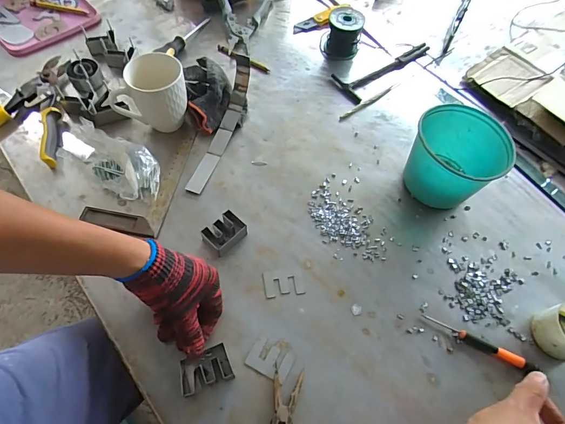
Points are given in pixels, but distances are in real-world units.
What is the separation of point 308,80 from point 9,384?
0.641 meters

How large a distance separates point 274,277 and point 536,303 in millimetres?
364

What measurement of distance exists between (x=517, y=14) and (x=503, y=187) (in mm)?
502

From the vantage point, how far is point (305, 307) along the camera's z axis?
1.584 feet

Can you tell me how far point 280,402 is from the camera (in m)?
0.417

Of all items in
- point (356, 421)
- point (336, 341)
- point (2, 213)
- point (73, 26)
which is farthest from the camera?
point (73, 26)

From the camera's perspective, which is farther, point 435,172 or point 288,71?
point 288,71

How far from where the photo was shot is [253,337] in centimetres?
46.2

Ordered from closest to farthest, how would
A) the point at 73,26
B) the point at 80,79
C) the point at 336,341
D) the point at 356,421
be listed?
the point at 356,421, the point at 336,341, the point at 80,79, the point at 73,26

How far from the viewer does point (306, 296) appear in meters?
0.490

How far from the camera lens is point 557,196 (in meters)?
0.598

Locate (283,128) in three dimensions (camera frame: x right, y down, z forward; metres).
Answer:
(0.001, -0.146, 0.636)

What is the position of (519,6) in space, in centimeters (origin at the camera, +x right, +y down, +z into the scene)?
(54.3, -47.0, 83.0)

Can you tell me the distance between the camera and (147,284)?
1.250 ft

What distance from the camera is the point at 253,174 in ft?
1.908

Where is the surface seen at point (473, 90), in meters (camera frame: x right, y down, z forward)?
(0.371, -0.236, 0.701)

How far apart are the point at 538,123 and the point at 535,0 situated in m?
0.391

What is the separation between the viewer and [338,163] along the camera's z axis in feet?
1.965

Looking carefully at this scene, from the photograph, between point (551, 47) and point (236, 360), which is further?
point (551, 47)

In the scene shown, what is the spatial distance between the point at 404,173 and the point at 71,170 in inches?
20.78

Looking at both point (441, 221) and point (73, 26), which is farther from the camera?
point (73, 26)

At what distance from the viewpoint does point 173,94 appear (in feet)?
1.774

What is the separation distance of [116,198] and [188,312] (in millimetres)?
238
